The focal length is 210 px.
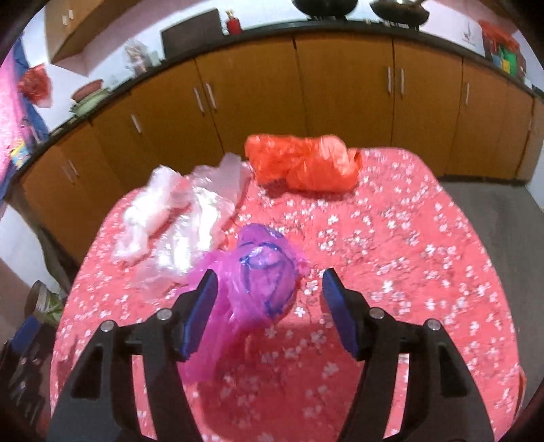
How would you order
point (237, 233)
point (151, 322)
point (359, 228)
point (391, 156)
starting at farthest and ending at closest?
point (391, 156), point (237, 233), point (359, 228), point (151, 322)

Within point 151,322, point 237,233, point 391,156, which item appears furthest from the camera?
point 391,156

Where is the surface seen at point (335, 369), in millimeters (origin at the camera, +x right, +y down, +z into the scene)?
(44, 100, 111)

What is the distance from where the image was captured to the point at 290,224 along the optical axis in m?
0.211

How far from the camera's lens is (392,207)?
0.199m

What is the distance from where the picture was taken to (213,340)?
112 millimetres

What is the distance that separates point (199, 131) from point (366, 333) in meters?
0.942

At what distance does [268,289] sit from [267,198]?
5.69 inches

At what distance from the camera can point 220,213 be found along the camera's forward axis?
0.673ft

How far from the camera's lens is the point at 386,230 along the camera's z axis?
0.596 ft

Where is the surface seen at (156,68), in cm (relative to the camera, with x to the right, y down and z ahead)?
(-47.4, -63.6, 59.5)

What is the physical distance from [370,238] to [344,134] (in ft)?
2.428

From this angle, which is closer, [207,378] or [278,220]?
[207,378]

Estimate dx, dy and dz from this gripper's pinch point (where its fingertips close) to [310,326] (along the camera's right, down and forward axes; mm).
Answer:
(28, 40, 9)

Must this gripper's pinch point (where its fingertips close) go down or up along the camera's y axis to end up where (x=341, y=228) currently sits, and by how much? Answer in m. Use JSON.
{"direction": "up", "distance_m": 0.030}

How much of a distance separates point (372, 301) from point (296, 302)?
6.0cm

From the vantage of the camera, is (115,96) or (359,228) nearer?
(359,228)

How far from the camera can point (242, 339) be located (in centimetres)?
13.9

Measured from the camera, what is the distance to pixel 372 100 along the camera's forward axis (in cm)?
64.4

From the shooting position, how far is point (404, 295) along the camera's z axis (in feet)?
0.442

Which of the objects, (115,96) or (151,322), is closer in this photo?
(151,322)

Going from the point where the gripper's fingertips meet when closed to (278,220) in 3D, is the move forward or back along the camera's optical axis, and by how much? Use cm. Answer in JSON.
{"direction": "forward", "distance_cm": 8.8}

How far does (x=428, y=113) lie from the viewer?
614 mm

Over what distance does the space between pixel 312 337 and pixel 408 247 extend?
4.70 inches

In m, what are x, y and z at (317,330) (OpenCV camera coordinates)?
(0.034, 0.079, 0.135)

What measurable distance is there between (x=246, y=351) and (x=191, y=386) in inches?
2.16

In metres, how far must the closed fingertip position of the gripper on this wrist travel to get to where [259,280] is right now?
0.014
